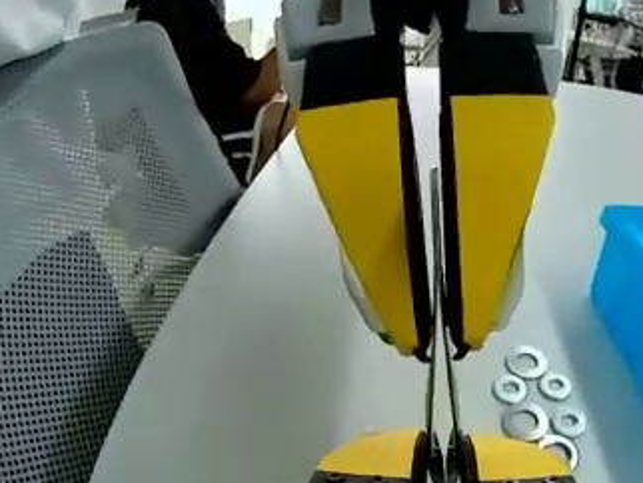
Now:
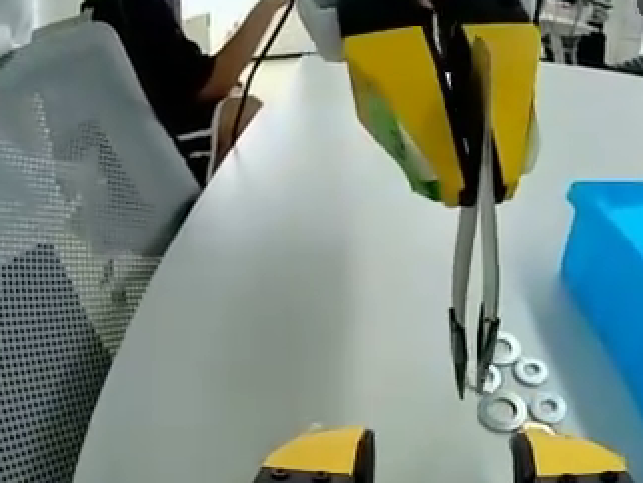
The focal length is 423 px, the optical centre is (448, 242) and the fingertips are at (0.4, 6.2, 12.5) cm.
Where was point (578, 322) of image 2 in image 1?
[603, 341]
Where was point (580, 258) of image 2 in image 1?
[609, 280]
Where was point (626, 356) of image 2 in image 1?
out of view
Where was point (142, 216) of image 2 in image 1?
[182, 212]
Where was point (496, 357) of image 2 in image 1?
[520, 371]
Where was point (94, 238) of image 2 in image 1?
[132, 229]
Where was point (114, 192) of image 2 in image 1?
[155, 186]
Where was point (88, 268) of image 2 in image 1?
[124, 258]
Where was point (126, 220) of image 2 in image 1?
[166, 215]
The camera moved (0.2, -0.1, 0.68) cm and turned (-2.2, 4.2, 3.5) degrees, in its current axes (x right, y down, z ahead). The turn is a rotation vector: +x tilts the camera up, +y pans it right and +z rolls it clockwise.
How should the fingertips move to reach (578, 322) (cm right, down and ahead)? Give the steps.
In image 1: (603, 341)
Lens distortion: small
Without the rotation = (603, 341) rotated by (2.2, -4.2, -3.5) degrees = (573, 313)
Parallax in y = 313 − 322 = -9 px, too small to triangulate
Estimated depth ≈ 20.0 cm
Right of the camera ≈ 6.4 cm
Down from the camera ≈ 4.0 cm
From the fingertips = (right, down, depth) − fingertips = (6.4, 4.0, 20.0) − (0.4, 6.2, 12.5) = (6.0, -2.2, 7.5) cm
Would the fingertips close on that exact spot? no
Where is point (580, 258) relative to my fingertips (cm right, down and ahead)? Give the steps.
In image 1: (609, 280)
Lens distortion: small
Without the rotation = (609, 280) rotated by (2.2, -4.2, -3.5) degrees = (576, 254)
Parallax in x = 576 − 580 = -4 px, too small to triangulate
Estimated depth ≈ 20.5 cm
Right of the camera ≈ 6.6 cm
Down from the camera ≈ 0.8 cm
From the fingertips = (right, down, depth) − fingertips = (6.6, 0.8, 20.5) − (0.4, 6.2, 12.5) = (6.2, -5.4, 8.0) cm
Would the fingertips close on that exact spot? no
